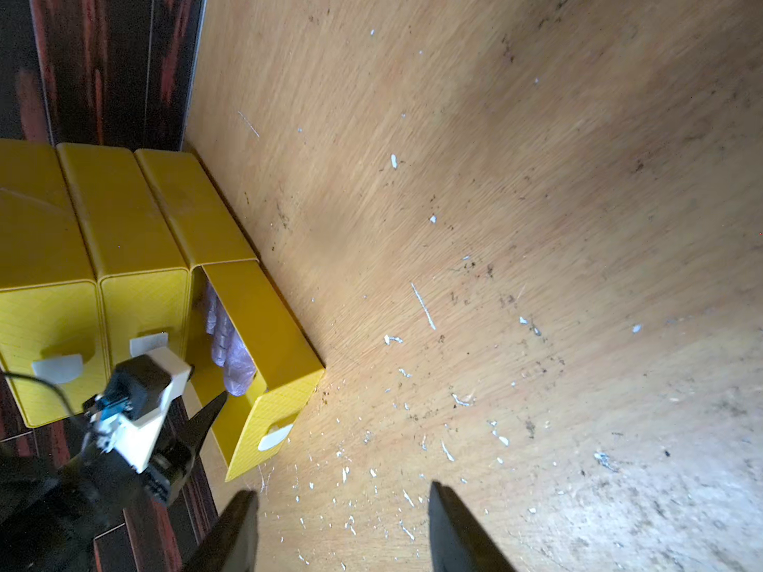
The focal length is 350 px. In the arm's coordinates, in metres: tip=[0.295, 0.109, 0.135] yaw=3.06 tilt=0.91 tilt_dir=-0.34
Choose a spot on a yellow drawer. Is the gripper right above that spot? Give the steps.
Yellow drawer: pixel (31, 282)
Where the gripper would land: (541, 374)
Offset right in the image: about -0.282 m
Offset up in the image: about 0.023 m
Image right, in the arm's axes = (cos(yaw), sin(yaw)) = (cos(3.06), sin(3.06)) = (-0.997, 0.082)
Image up, in the arm's axes = (-sin(yaw), cos(yaw)) = (-0.082, -0.997)
Move = offset right * image right + offset up * image up = -0.282 * (-0.997, 0.082) + 0.023 * (-0.082, -0.997) = (0.279, -0.046) m
New position = tip + move = (0.295, 0.109) + (0.279, -0.046) = (0.574, 0.063) m
Length of the move = sqrt(0.279^2 + (-0.046)^2) = 0.283 m
Lined up (within 0.02 m)? 0.283 >= 0.02, so no
